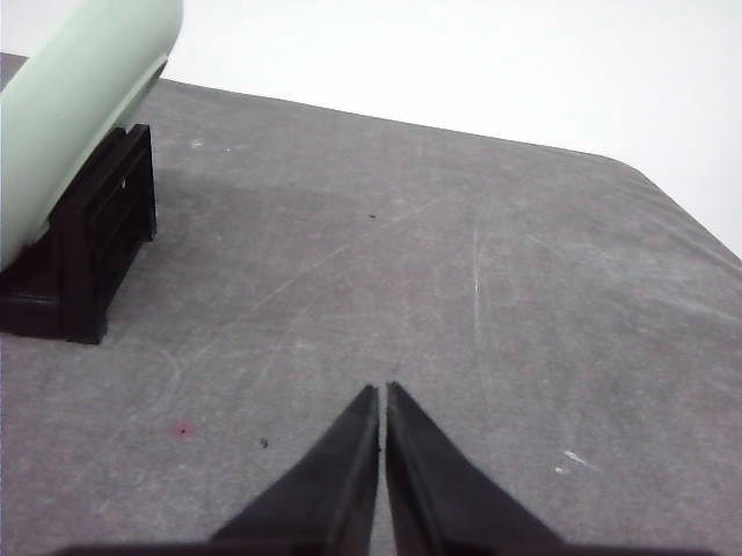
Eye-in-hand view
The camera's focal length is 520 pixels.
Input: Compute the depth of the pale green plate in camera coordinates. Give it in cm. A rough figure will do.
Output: 20
